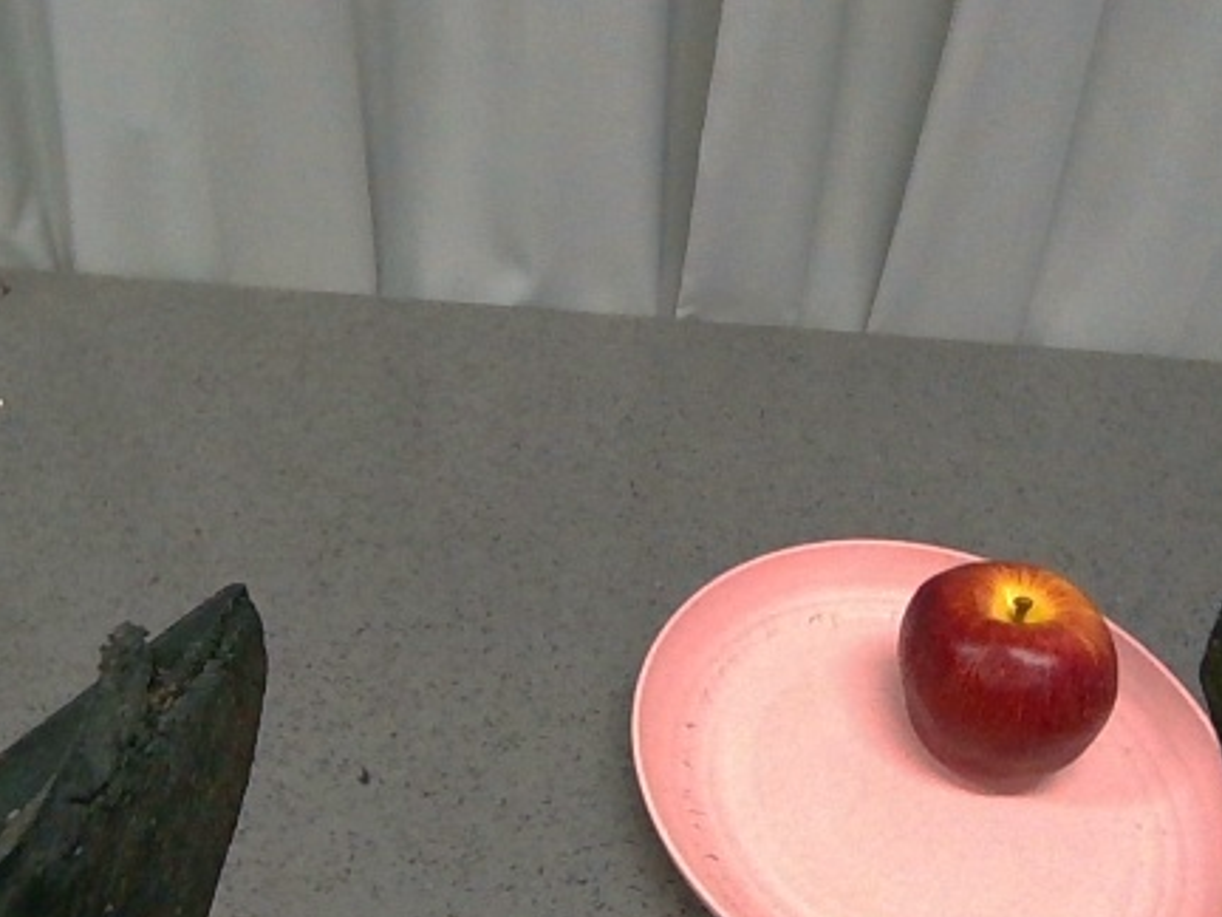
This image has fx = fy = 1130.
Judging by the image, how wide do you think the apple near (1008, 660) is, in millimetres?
roughly 75 millimeters

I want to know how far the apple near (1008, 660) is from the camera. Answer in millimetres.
roughly 398 millimeters

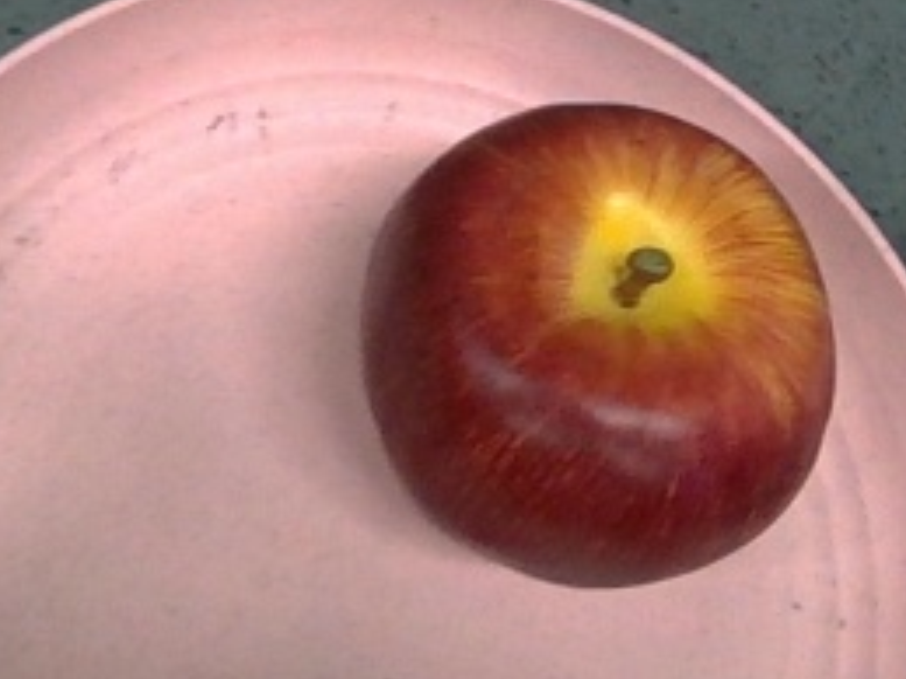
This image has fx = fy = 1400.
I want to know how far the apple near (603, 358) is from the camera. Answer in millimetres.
roughly 206 millimeters

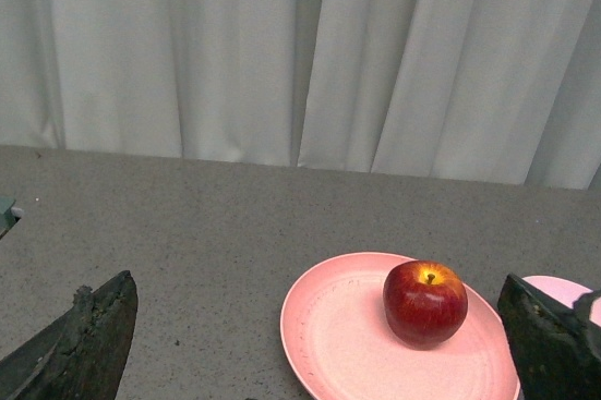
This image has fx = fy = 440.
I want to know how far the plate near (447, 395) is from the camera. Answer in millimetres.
roughly 392 millimeters

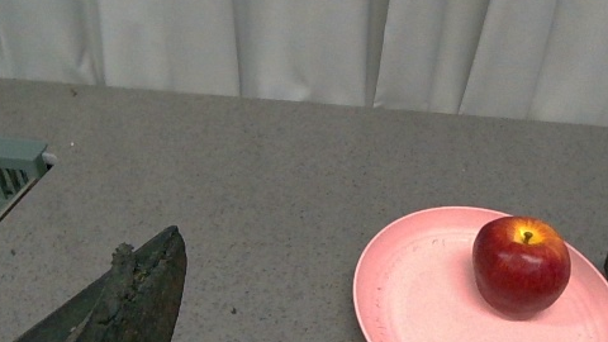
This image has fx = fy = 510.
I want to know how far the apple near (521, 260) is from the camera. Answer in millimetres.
roughly 398 millimeters

